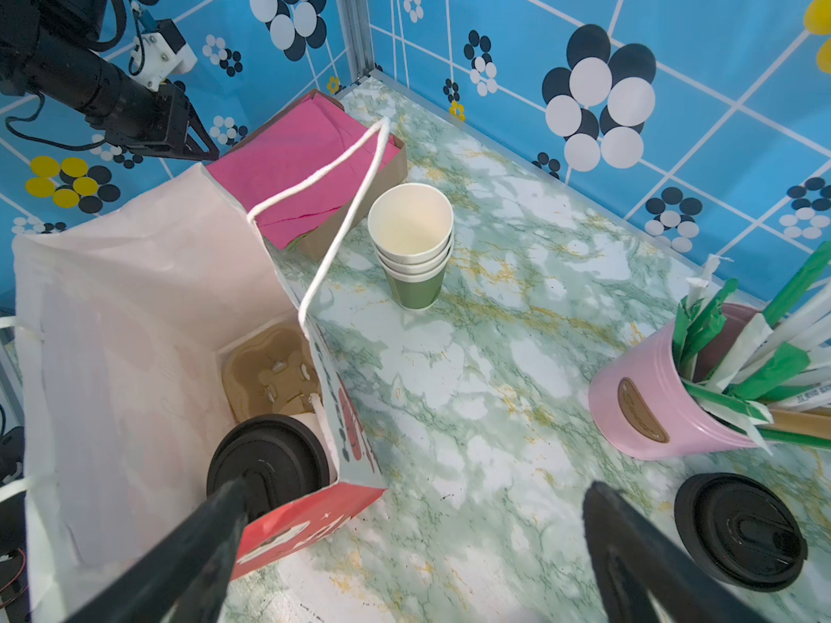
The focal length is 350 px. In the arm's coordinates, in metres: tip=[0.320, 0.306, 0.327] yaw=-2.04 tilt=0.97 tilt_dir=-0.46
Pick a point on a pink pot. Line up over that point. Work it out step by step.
Pink pot: at (649, 418)
Spot straight below the gripper: (408, 508)
Error right in the picture ≈ 0.211 m
Error up in the picture ≈ 0.066 m
Picture right, in the arm's axes = (cos(yaw), sin(yaw)) = (cos(-2.04), sin(-2.04)) = (-0.452, -0.892)
Picture up, in the arm's axes = (-sin(yaw), cos(yaw)) = (0.892, -0.452)
Move = error right × picture right + error up × picture up = 0.211 × (-0.452, -0.892) + 0.066 × (0.892, -0.452) = (-0.036, -0.218) m
Target = tip + move = (0.320, 0.306) + (-0.036, -0.218) = (0.284, 0.088) m
Distance to move = √((-0.036)² + (-0.218)²) = 0.221 m
Lined up before moving (within 0.02 m)? 0.221 ≥ 0.02, so no
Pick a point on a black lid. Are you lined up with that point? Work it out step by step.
Black lid: at (736, 524)
Spot straight below the gripper: (408, 508)
Error right in the picture ≈ 0.296 m
Error up in the picture ≈ -0.011 m
Picture right, in the arm's axes = (cos(yaw), sin(yaw)) = (cos(-2.04), sin(-2.04)) = (-0.452, -0.892)
Picture up, in the arm's axes = (-sin(yaw), cos(yaw)) = (0.892, -0.452)
Move = error right × picture right + error up × picture up = 0.296 × (-0.452, -0.892) + (-0.011) × (0.892, -0.452) = (-0.144, -0.259) m
Target = tip + move = (0.320, 0.306) + (-0.144, -0.259) = (0.176, 0.047) m
Distance to move = √((-0.144)² + (-0.259)²) = 0.296 m
Lined up (within 0.02 m)? 0.296 ≥ 0.02, so no
